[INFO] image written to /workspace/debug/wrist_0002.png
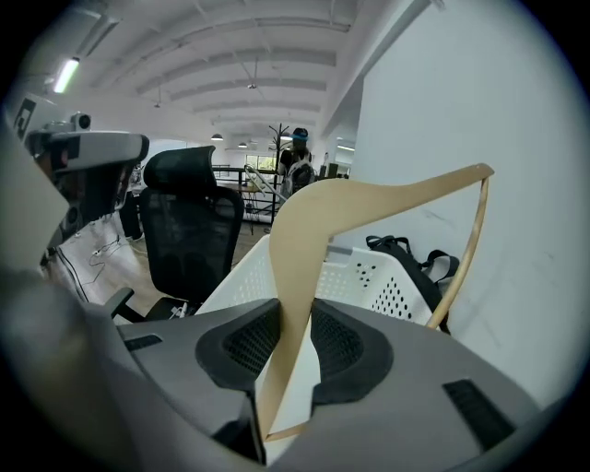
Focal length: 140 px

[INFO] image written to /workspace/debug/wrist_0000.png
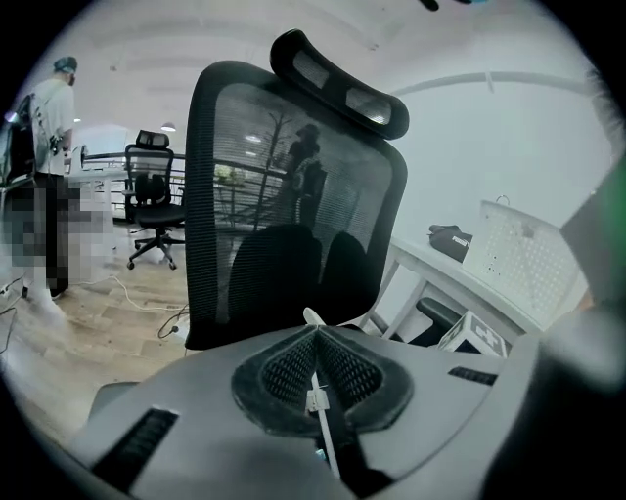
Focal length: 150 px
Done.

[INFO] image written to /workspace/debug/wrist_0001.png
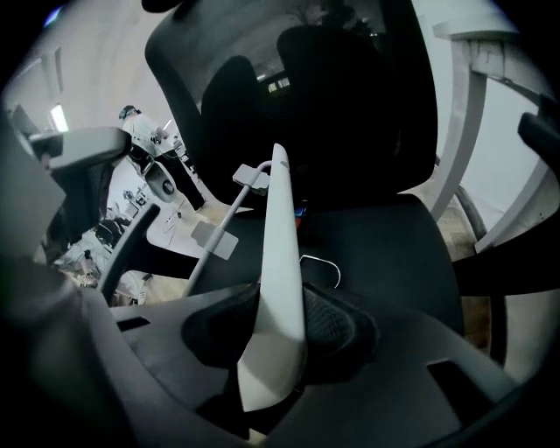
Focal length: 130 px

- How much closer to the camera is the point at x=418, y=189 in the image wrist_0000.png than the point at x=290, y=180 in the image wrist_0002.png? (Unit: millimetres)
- 567 mm
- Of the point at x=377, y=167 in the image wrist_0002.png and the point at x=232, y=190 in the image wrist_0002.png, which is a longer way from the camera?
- the point at x=377, y=167 in the image wrist_0002.png
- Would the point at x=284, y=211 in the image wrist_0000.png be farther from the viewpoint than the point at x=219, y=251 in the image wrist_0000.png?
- yes
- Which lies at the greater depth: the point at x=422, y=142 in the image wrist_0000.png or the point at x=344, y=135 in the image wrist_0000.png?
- the point at x=422, y=142 in the image wrist_0000.png
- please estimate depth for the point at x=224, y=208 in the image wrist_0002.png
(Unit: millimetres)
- 456 mm
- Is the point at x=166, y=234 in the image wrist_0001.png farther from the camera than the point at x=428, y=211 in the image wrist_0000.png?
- yes
